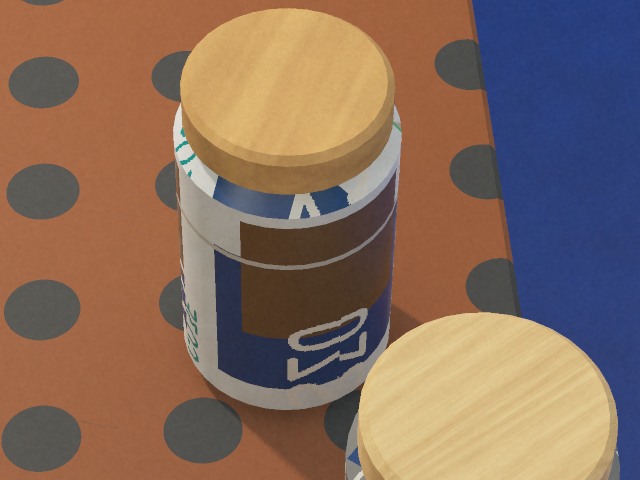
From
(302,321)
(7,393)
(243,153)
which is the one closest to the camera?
(243,153)

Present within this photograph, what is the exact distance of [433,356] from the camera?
51.8 centimetres

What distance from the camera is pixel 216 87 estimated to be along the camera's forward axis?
1.946 ft

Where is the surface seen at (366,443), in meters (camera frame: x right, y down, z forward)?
(0.010, 0.045, 0.505)

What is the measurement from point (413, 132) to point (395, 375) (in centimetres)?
23.0

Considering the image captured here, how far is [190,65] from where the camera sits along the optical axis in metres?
0.598

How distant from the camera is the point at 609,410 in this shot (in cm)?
51.0

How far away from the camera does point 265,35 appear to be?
1.985ft

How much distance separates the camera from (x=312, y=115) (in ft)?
1.927

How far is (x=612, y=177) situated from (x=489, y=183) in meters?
0.856

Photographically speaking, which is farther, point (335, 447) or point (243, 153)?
point (335, 447)

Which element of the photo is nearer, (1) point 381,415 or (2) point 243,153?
(1) point 381,415

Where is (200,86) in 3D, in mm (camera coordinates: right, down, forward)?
(-31, -40, 593)

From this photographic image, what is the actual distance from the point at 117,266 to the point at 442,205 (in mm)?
104

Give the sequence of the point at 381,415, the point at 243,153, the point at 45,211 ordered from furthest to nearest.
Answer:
the point at 45,211
the point at 243,153
the point at 381,415

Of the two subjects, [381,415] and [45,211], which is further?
[45,211]

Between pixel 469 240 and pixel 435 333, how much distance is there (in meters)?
0.187

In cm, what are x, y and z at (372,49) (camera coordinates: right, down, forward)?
(1.4, -5.0, 60.2)

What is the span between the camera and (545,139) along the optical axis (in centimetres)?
158.6

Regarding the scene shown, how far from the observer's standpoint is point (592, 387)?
51.3cm

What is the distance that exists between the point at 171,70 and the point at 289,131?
0.174 metres

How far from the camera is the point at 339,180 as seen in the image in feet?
1.931
